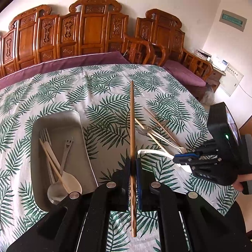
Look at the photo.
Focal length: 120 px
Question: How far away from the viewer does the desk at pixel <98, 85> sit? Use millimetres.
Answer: Approx. 436 millimetres

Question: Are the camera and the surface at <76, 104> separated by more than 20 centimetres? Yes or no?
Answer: Yes

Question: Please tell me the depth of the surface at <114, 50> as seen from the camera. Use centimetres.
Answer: Approx. 107.1 centimetres

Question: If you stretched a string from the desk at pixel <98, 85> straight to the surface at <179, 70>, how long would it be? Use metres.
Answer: Approx. 0.937 metres

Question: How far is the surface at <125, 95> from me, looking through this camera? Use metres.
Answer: Approx. 0.416 metres

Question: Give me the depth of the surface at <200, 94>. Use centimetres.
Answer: Approx. 113.0 centimetres

